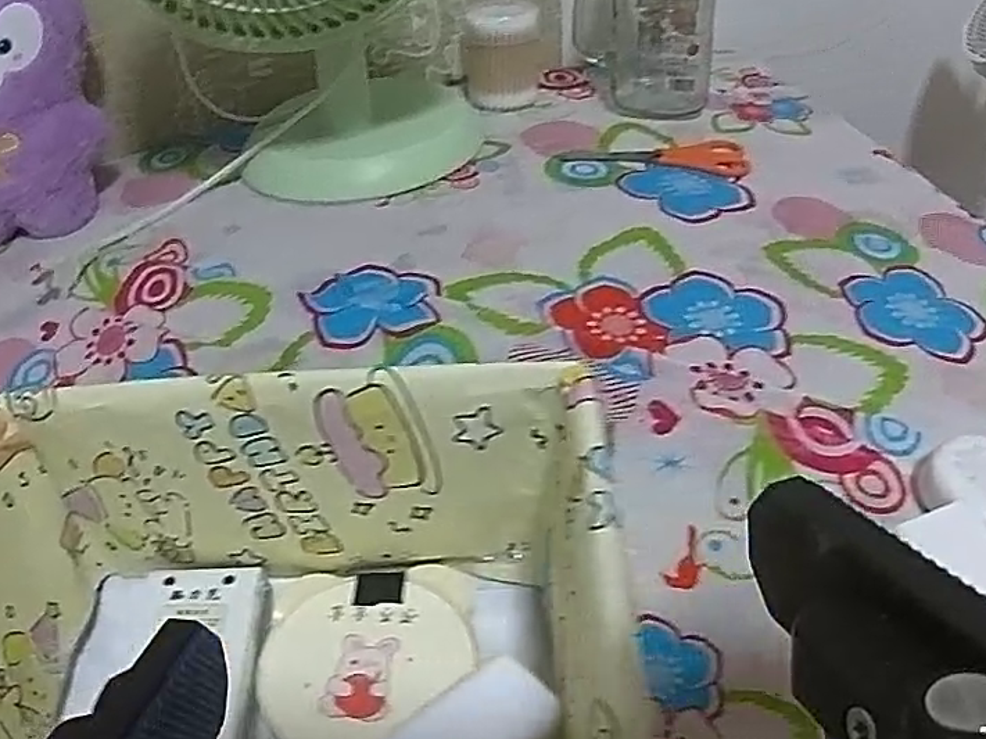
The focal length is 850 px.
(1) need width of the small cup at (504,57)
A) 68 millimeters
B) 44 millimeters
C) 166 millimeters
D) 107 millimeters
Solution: A)
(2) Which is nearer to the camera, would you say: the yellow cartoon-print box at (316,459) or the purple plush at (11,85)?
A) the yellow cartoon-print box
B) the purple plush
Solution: A)
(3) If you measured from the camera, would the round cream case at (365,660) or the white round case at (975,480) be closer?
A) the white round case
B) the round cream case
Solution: B)
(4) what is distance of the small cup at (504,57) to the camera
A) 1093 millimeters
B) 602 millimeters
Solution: B)
